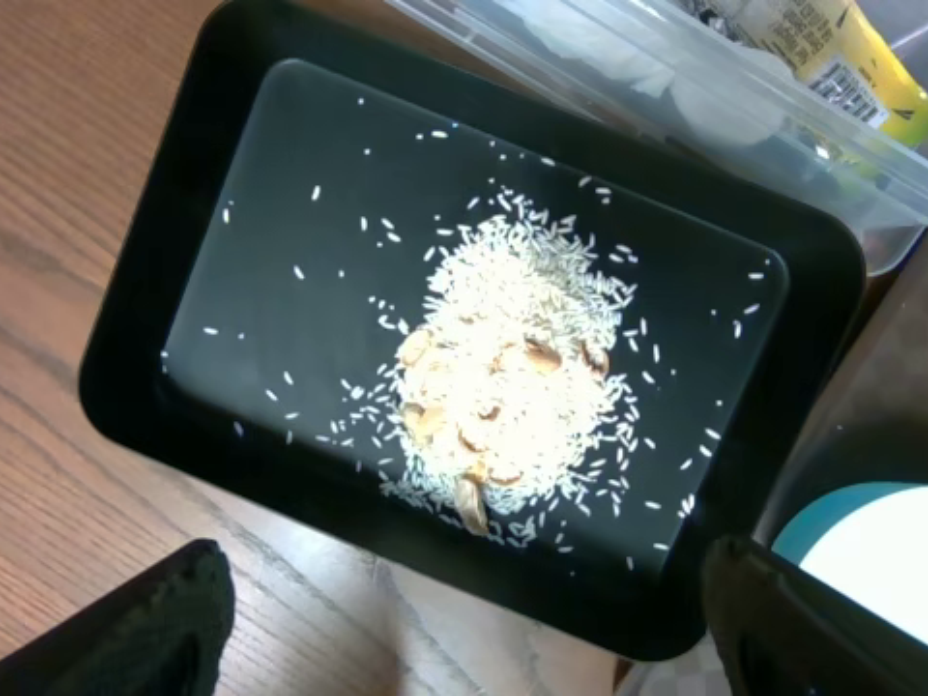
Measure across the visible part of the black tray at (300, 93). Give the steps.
Actual size: about 27.4 cm
Opposite edges: (142, 201), (783, 458)
Size in the image = sqrt((783 - 142)^2 + (458 - 201)^2) = 691 px
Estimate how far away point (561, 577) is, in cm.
28.3
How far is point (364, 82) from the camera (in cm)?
27.4
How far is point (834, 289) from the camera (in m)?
0.24
